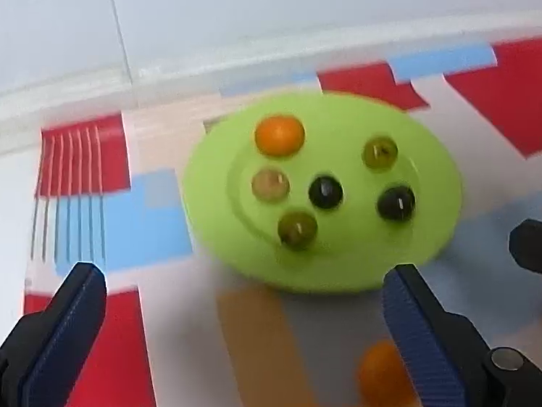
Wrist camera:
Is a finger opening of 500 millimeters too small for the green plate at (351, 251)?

no

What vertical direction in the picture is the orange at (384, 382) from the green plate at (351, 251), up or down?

down

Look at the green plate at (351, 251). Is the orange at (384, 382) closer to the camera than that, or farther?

closer

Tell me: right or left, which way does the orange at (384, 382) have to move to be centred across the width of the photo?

left

